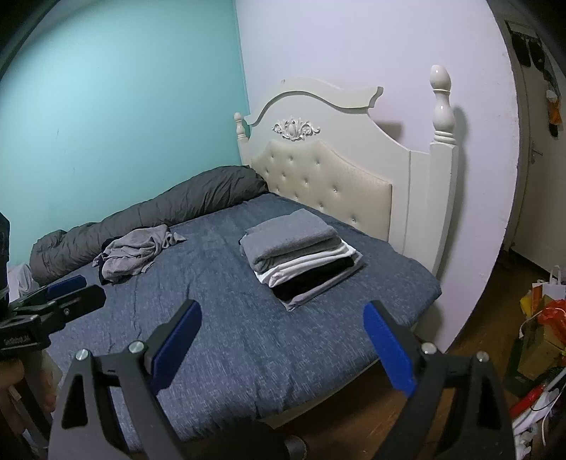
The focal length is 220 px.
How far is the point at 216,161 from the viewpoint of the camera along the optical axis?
57.44 inches

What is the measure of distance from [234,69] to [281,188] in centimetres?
104.9

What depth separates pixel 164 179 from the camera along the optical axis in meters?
1.32

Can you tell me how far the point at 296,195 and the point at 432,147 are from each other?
72.7 cm

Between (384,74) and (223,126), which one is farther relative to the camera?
(223,126)

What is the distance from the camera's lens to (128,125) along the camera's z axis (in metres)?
1.03

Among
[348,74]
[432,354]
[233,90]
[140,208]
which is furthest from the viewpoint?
[233,90]

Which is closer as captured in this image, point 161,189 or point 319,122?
point 319,122

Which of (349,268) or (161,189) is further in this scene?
(161,189)

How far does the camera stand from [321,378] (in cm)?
36.5

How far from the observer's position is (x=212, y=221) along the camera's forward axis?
1129mm

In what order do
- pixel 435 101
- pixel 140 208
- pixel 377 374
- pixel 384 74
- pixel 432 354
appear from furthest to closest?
pixel 140 208 → pixel 377 374 → pixel 384 74 → pixel 435 101 → pixel 432 354

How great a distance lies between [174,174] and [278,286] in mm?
1255

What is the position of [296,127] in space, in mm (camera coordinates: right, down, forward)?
(64, -510, 852)

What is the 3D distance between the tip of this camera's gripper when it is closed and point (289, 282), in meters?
0.40

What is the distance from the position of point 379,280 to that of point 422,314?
154mm

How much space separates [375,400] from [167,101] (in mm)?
2003

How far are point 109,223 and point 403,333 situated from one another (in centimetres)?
146.6

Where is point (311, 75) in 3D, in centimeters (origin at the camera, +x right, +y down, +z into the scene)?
(13.0, -75.4, 75.3)

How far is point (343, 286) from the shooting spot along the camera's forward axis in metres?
0.56

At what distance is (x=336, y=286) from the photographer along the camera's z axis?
1.841 ft

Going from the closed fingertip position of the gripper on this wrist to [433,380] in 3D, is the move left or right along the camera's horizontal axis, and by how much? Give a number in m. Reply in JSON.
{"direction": "right", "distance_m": 0.055}

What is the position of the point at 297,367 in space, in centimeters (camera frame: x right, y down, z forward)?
(3.0, 24.5, 38.4)

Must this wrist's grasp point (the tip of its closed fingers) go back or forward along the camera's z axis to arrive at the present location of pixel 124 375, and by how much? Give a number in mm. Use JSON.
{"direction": "back", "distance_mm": 75}

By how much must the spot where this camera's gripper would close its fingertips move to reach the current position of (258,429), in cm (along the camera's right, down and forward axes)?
(-4.3, 28.6, 14.8)

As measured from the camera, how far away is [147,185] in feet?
4.16

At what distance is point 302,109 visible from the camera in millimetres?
769
